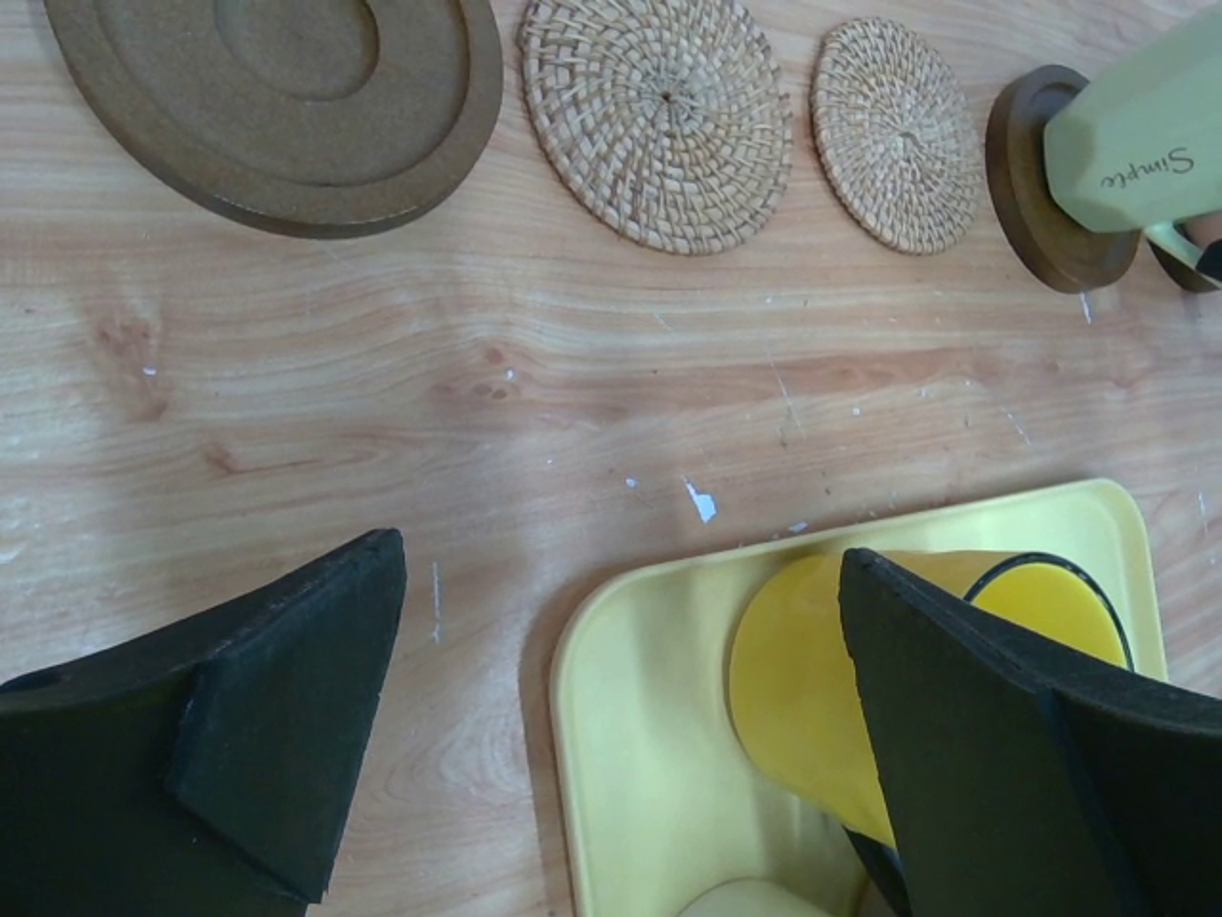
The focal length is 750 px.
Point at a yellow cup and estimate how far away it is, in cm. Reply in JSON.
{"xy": [795, 707], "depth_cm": 21.5}
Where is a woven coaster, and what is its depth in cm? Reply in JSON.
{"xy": [659, 109], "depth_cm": 24.9}
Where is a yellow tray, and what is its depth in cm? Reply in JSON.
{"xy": [673, 816], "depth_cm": 23.2}
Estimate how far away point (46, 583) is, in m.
0.17
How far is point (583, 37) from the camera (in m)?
0.24
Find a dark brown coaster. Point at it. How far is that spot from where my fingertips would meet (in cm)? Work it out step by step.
Where the fingertips would meet: pixel (619, 558), depth: about 14.9 cm
Dark brown coaster: pixel (325, 119), depth: about 19.5 cm
Ahead = object depth - fingertip depth = 19.5 - 14.9 = 4.6 cm
Right of the fingertips: about -7.8 cm
Down from the fingertips: about -11.0 cm
Distance = sqrt(ahead^2 + right^2 + down^2) = sqrt(4.6^2 + (-7.8)^2 + (-11.0)^2) = 14.2 cm
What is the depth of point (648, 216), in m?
0.24
